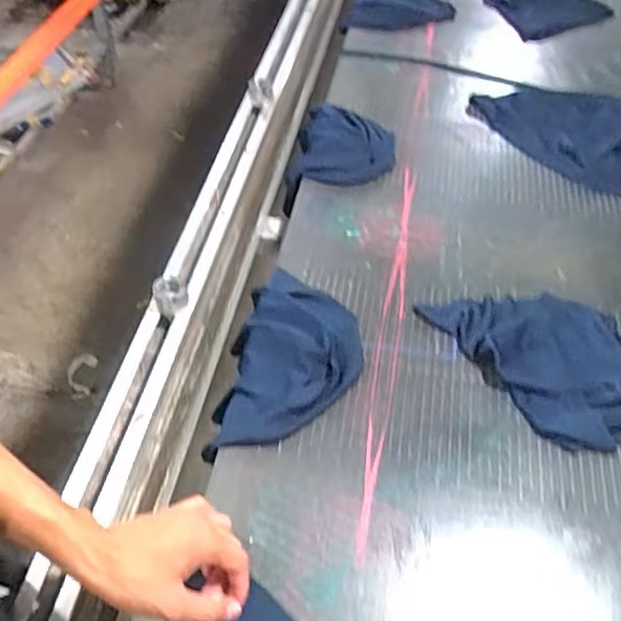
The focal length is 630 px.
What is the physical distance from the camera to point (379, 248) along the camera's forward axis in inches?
32.92

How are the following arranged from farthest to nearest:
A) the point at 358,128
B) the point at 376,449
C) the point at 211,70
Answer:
the point at 211,70 > the point at 358,128 > the point at 376,449

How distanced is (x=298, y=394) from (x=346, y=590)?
199 millimetres

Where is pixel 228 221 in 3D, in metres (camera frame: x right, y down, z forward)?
(-0.113, -0.121, 0.857)

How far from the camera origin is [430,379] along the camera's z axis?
709mm

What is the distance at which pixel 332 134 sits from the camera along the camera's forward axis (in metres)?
0.996

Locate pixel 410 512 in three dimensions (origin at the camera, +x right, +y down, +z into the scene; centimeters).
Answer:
(9.6, 19.4, 61.5)

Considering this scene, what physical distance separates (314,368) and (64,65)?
6.620 ft

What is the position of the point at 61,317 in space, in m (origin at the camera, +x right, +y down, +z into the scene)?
(-0.721, 0.020, 1.804)

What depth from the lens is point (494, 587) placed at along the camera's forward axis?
576 mm

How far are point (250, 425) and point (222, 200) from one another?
34.9cm

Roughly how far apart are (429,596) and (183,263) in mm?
470

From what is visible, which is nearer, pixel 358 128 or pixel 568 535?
pixel 568 535

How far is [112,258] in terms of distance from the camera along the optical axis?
2029 millimetres

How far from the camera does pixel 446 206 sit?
35.97 inches

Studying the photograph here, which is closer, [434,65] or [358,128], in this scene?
[358,128]

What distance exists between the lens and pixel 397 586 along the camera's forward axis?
1.874ft

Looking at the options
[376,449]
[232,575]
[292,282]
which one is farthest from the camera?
[292,282]

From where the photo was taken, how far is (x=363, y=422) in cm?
67.0

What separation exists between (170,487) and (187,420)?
0.225 ft

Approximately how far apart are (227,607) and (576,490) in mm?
357

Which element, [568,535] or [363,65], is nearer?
[568,535]

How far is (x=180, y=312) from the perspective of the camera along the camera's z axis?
2.343 feet
